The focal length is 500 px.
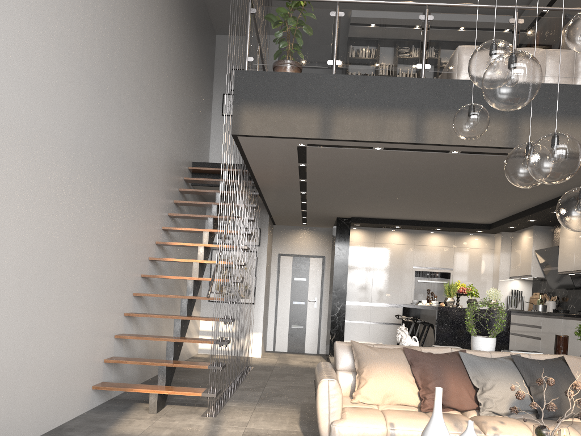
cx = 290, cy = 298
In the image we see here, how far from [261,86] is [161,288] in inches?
125

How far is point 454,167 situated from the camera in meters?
5.32

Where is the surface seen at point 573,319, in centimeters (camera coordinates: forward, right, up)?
(640, 364, -27)

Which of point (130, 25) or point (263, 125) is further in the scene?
point (130, 25)

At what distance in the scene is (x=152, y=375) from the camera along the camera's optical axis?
6557mm

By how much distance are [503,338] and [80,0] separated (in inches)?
221

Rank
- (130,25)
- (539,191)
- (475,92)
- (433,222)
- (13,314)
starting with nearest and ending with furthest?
(13,314), (475,92), (130,25), (539,191), (433,222)

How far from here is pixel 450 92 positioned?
456cm

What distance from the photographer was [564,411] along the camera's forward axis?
367cm

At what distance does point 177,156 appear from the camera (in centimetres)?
712

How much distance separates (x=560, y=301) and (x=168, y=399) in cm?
625

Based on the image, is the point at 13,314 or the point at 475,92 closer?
the point at 13,314

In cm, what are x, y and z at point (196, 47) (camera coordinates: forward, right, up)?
(786, -149, 398)

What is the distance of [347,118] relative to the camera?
4592 millimetres

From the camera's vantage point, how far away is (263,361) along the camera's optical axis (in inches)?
342

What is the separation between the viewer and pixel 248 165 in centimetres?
572

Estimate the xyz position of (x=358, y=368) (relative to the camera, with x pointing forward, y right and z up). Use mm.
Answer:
(3945, 543, -550)

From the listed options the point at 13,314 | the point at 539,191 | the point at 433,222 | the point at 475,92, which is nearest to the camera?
the point at 13,314

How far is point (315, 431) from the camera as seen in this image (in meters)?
4.35

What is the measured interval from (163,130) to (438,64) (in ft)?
11.5

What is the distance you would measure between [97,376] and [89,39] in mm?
3010

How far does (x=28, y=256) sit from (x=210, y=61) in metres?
6.73

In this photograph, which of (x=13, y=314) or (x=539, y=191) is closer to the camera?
(x=13, y=314)
